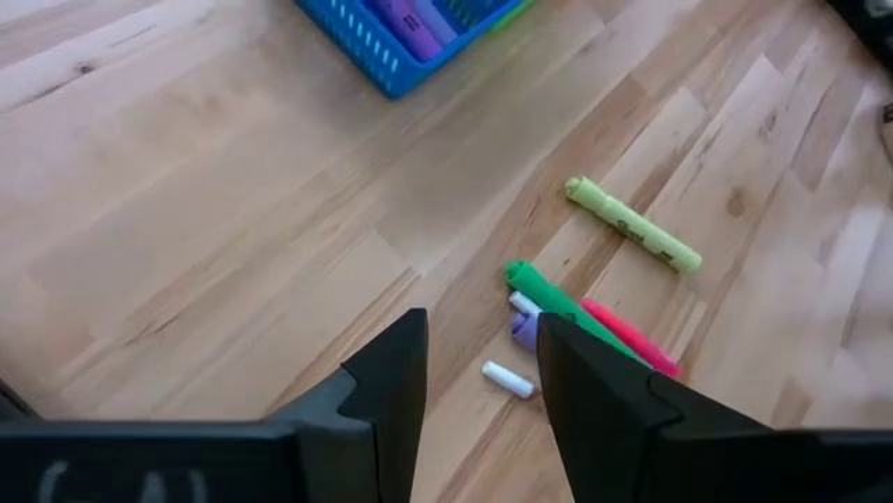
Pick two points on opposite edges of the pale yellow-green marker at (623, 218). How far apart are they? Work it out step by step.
True span ≈ 12.1 cm
Endpoints: (568, 181), (697, 267)
Apparent span = √((697 − 568)² + (267 − 181)²) = 155 px
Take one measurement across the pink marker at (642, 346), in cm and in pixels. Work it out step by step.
True span ≈ 8.8 cm
Endpoints: (585, 299), (677, 374)
Apparent span = √((677 − 585)² + (374 − 299)²) = 119 px
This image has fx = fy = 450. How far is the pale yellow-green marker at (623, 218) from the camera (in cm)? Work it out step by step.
Distance = focal length × true span ÷ apparent span = 450 × 12.1 ÷ 155 = 35.1 cm
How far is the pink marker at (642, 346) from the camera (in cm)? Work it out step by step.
Distance = focal length × true span ÷ apparent span = 450 × 8.8 ÷ 119 = 33.3 cm
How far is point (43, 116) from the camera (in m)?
0.224
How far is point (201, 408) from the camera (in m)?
0.217
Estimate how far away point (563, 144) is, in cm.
34.8
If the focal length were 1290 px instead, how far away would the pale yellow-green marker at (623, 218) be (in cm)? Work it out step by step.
Distance = focal length × true span ÷ apparent span = 1290 × 12.1 ÷ 155 = 100.7 cm
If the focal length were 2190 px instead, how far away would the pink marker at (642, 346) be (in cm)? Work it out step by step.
Distance = focal length × true span ÷ apparent span = 2190 × 8.8 ÷ 119 = 161.9 cm
